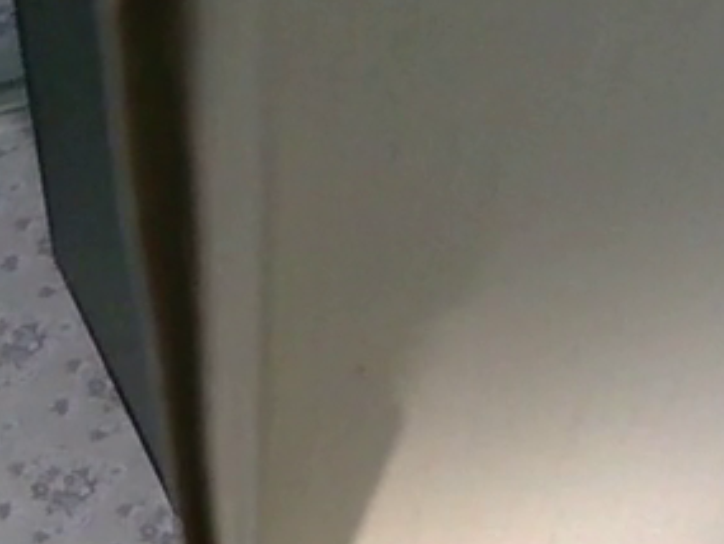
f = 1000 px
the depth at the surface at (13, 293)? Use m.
0.726 m
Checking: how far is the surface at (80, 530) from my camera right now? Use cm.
69.7 cm
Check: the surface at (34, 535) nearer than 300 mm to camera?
No
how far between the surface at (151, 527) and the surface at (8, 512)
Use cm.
10.6 cm
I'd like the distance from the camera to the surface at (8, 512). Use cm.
68.3 cm
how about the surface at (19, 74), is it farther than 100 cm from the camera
No
